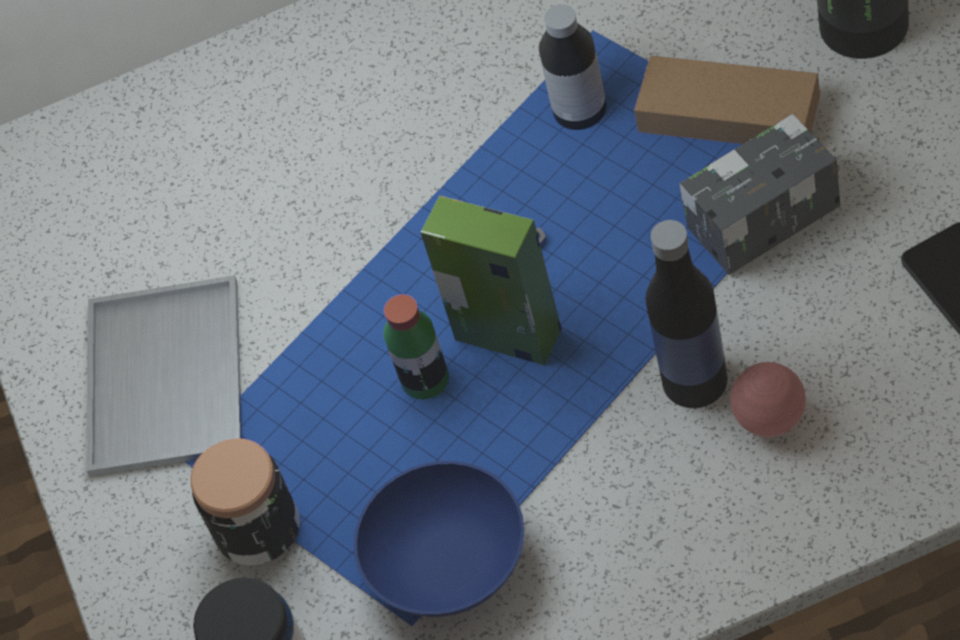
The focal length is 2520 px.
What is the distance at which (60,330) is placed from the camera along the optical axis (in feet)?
8.015

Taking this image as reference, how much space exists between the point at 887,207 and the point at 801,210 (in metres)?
0.088

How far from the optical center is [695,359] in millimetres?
2210

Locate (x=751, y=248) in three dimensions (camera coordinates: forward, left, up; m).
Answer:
(2.334, -0.251, 0.066)

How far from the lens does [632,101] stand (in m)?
2.477

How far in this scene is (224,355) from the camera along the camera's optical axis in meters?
2.388

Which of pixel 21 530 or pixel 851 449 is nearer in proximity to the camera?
pixel 851 449

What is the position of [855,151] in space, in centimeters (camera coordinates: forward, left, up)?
(240.3, -35.8, 16.1)

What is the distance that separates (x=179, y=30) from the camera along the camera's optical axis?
2.593m

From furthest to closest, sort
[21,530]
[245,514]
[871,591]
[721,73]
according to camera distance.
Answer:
1. [21,530]
2. [871,591]
3. [721,73]
4. [245,514]

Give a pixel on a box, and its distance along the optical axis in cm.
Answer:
[721,99], 241.5 cm

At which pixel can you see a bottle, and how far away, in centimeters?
(571, 70), 239.3 centimeters

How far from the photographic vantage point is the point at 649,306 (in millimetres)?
2173

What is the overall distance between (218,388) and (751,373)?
1.668ft

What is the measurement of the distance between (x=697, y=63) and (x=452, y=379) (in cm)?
40.0

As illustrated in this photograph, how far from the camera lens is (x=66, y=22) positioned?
2.524 metres

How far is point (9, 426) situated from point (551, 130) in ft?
4.331

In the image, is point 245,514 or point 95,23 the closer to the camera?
point 245,514

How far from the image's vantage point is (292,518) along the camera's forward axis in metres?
2.246
